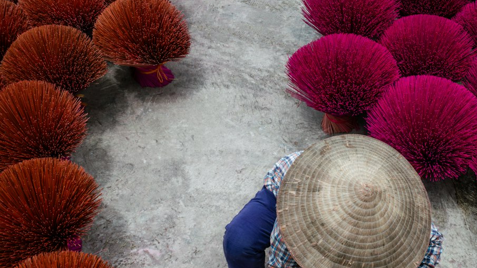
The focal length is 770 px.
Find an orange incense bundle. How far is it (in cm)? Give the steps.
Location: (143, 37)
Edges: (106, 8), (177, 59)
Size in pixels = sqrt((177 - 106)^2 + (59 - 8)^2) = 87 px
True size ≈ 34.9 cm
Depth = focal length * true size / size in pixels = 770 * 34.9 / 87 = 308.9 cm
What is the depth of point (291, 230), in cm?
210.0
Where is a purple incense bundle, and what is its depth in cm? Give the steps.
Location: (430, 123)
Edges: (378, 101), (476, 146)
Size in pixels = sqrt((476 - 378)^2 + (146 - 101)^2) = 108 px
True size ≈ 38.5 cm
Depth = focal length * true size / size in pixels = 770 * 38.5 / 108 = 274.5 cm
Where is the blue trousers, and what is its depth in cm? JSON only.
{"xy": [251, 248], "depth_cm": 239.0}
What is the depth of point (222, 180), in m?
2.988
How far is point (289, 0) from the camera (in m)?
3.779
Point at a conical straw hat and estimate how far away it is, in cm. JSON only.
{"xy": [354, 214], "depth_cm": 202.8}
